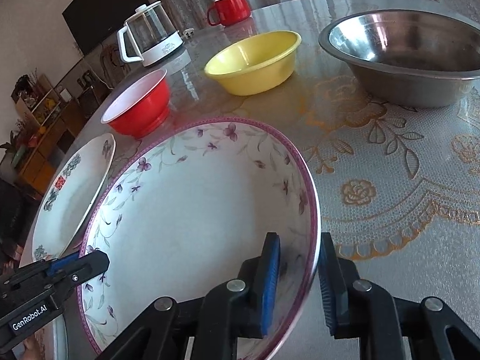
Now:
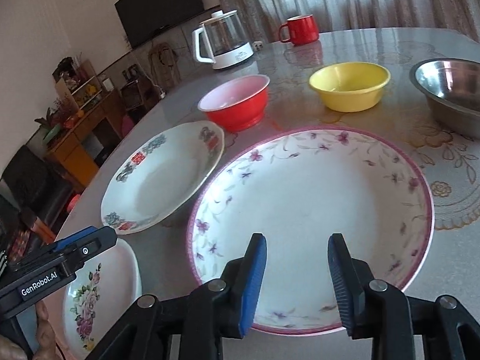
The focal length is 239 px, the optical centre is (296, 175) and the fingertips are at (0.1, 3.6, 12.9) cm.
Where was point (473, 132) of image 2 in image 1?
[415, 99]
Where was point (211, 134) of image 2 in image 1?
[108, 148]
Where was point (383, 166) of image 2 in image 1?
[275, 168]
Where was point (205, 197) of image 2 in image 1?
[96, 220]
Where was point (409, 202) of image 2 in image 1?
[296, 228]
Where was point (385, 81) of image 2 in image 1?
[290, 49]
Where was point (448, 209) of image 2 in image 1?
[367, 225]
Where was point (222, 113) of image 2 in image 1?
[121, 120]
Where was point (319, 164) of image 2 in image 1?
[206, 170]
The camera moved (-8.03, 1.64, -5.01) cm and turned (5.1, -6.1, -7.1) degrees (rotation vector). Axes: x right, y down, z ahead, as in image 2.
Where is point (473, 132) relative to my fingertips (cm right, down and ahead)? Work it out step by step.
In image 1: (415, 99)
Lens distortion: too large to triangulate
Depth ≈ 20.5 cm
Right of the camera ≈ 19.2 cm
Down from the camera ≈ -4.7 cm
From the fingertips = (right, down, depth) − fingertips = (19.2, -4.7, 20.5) − (0.1, 3.6, 12.9) = (19.1, -8.3, 7.6) cm
If I closed now, would that point be between the fingertips? no
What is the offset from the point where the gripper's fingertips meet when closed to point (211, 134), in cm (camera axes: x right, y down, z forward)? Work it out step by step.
In image 1: (108, 148)
Lens distortion: too large to triangulate
Depth ≈ 28.8 cm
Right of the camera ≈ -10.9 cm
Down from the camera ≈ -5.2 cm
From the fingertips = (right, down, depth) − fingertips = (-10.9, -5.2, 28.8) − (0.1, 3.6, 12.9) = (-11.0, -8.8, 15.9) cm
If I closed now, would that point be between the fingertips? no
